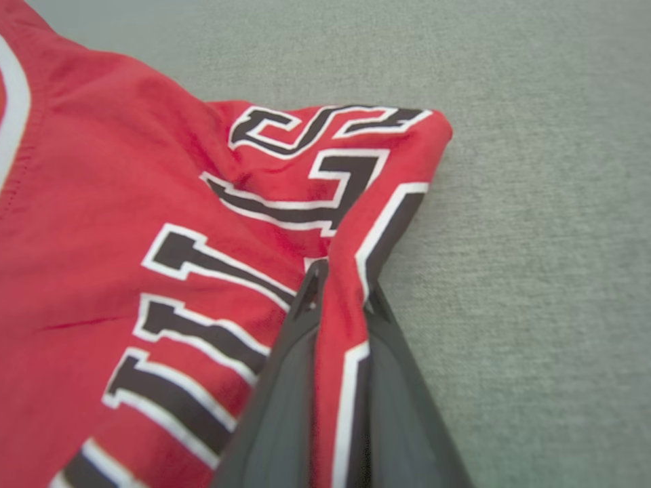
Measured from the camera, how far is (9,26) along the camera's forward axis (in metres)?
0.130

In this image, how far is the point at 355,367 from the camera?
6.7 centimetres

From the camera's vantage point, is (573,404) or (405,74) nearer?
(573,404)

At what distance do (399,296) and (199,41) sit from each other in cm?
21.9

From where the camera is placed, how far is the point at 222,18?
0.236 meters

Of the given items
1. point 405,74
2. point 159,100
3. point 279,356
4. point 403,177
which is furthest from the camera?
point 405,74

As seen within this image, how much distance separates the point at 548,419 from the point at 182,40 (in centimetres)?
27.9

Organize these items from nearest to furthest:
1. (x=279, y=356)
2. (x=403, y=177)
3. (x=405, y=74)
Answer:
(x=279, y=356) < (x=403, y=177) < (x=405, y=74)

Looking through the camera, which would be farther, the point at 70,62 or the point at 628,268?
the point at 70,62

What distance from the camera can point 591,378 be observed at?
0.278ft

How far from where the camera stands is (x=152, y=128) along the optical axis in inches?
4.31

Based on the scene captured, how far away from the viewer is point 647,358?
3.33 inches

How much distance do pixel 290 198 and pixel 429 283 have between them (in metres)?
0.051

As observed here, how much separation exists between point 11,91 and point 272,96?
0.338 ft

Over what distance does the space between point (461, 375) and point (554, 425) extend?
0.024 m

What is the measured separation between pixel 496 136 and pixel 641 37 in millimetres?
110

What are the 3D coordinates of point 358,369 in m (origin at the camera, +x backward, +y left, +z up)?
(-0.067, -0.007, -0.025)

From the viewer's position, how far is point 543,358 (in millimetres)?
89

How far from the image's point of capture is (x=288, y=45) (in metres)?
0.194

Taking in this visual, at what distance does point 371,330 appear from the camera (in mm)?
73

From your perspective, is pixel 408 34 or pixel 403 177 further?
pixel 408 34

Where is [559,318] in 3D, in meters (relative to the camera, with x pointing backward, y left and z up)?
(-0.093, -0.066, -0.021)

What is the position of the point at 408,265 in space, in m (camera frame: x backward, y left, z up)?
(-0.108, -0.027, -0.007)
